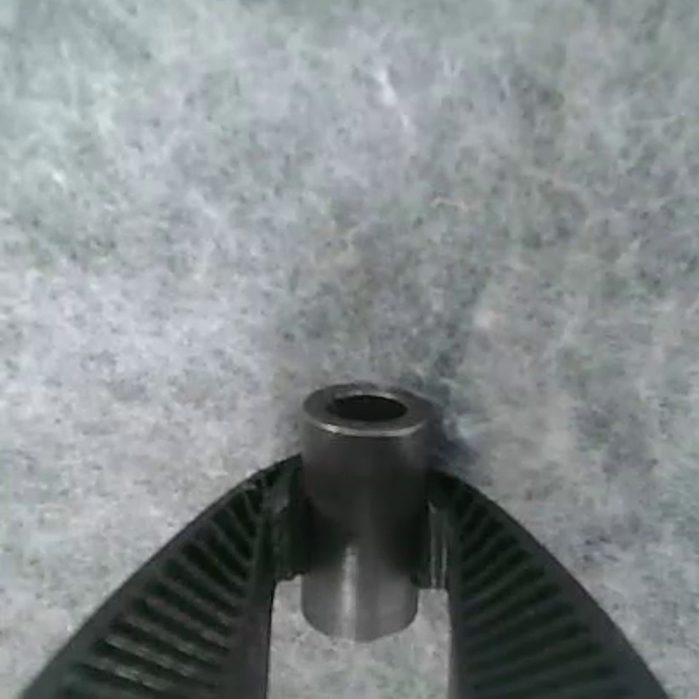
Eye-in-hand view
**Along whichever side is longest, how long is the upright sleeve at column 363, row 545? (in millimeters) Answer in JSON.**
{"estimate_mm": 38}

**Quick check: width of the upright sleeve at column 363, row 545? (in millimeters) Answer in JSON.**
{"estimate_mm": 17}

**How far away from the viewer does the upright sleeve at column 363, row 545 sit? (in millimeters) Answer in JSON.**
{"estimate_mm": 111}

